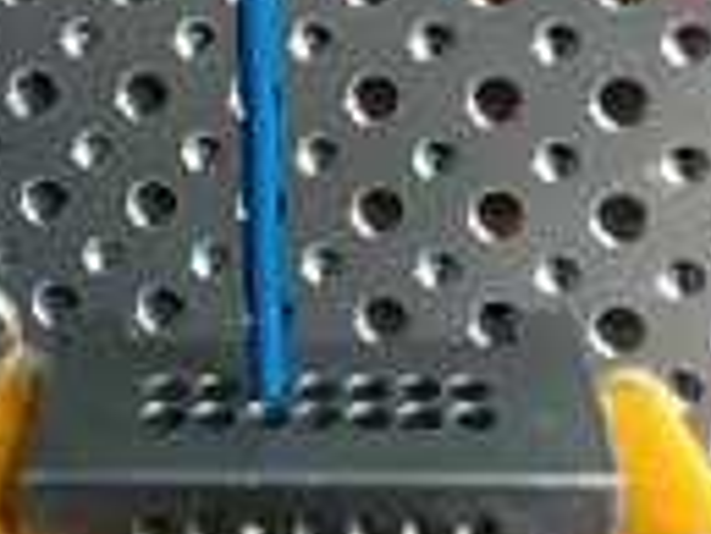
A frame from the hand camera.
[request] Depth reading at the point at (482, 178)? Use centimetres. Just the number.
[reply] 27.6
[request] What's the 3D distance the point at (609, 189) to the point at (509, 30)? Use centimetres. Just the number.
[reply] 3.1
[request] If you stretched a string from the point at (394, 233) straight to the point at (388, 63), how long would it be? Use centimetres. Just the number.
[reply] 3.0
